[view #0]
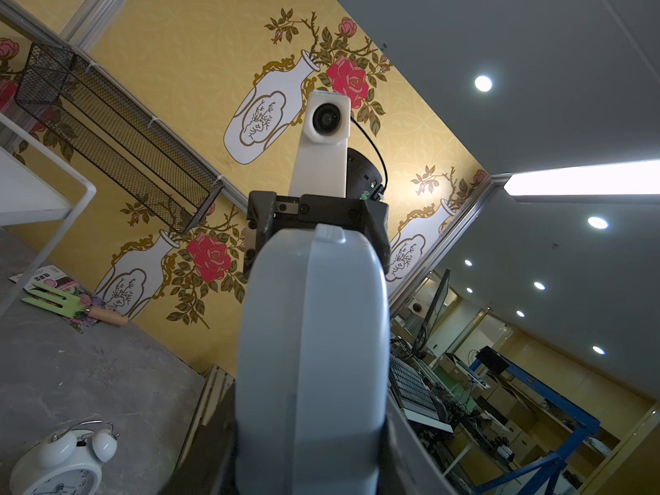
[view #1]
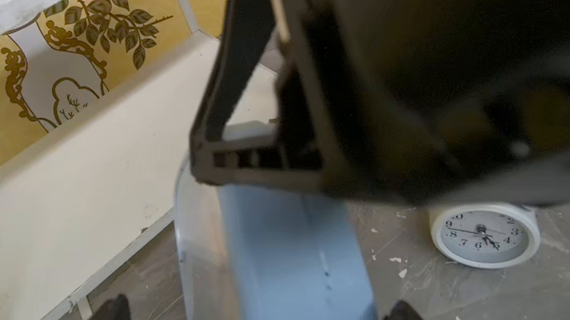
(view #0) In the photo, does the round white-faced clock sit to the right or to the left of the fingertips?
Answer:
left
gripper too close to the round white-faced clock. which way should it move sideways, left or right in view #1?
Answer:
left
